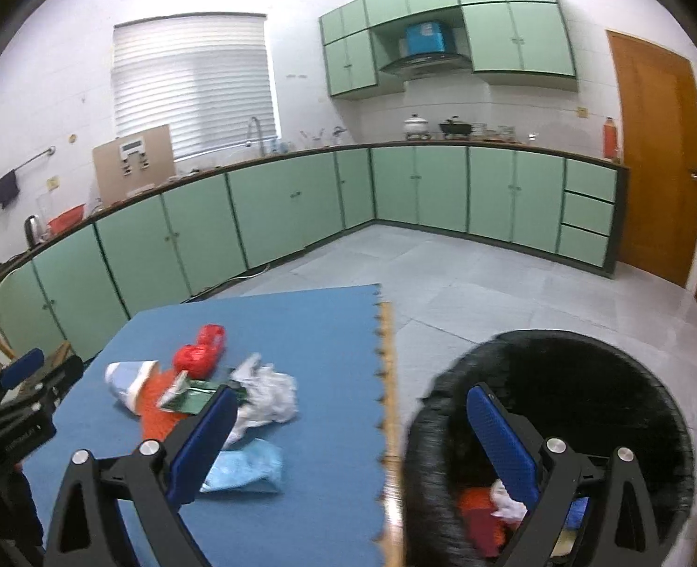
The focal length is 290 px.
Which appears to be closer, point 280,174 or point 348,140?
point 280,174

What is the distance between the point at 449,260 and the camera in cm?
184.3

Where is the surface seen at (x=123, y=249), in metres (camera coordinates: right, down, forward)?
(-1.272, -0.218, 1.249)

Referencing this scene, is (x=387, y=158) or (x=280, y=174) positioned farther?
(x=387, y=158)

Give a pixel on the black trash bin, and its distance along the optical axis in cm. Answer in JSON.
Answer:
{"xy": [585, 373], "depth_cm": 27.0}

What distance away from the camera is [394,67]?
1981 millimetres

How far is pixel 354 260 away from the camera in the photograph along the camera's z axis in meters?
1.99

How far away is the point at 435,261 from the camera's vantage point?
6.028 ft

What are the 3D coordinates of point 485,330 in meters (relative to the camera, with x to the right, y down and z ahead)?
(0.602, 0.201, 1.146)

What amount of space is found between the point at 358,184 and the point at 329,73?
138.6 centimetres

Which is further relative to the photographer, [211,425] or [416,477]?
[416,477]

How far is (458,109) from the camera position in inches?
85.39

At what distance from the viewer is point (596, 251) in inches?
54.99

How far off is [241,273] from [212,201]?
1.773 feet

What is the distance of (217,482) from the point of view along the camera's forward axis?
193 millimetres

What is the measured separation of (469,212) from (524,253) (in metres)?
0.53

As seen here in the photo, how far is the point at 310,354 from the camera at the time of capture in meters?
0.36

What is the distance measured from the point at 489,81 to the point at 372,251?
180.1 cm
